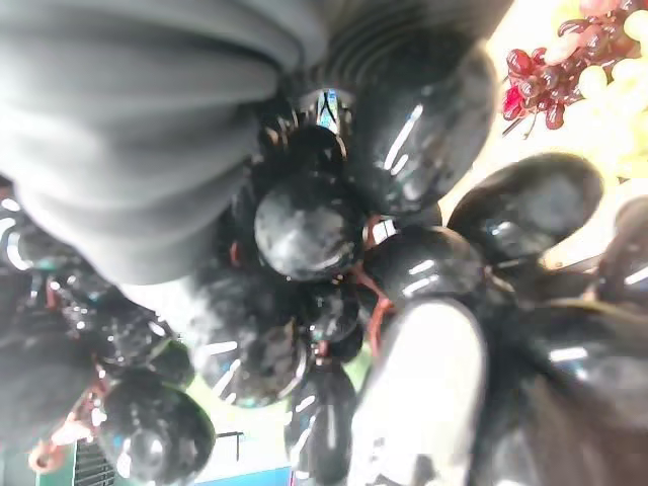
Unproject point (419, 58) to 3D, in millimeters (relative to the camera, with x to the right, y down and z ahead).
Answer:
(21, -38, 61)

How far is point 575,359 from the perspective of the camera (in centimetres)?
6.4

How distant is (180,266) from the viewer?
7.1cm

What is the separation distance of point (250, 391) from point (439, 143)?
0.229 feet

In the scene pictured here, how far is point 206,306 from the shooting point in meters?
0.074

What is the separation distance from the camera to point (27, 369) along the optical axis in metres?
0.083

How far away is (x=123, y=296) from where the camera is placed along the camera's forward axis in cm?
9.1

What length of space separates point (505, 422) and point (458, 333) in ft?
0.059

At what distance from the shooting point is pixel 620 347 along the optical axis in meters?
0.061

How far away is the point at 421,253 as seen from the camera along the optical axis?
0.245ft

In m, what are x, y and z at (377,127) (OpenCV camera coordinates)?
(0.015, -0.027, 0.068)

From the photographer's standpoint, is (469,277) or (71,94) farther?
(469,277)

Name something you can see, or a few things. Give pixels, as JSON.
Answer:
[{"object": "black grapes", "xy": [305, 228]}]

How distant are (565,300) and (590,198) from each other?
0.079 ft

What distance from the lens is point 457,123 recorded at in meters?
0.064

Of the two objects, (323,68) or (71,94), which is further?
(323,68)

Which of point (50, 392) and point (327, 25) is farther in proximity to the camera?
point (50, 392)
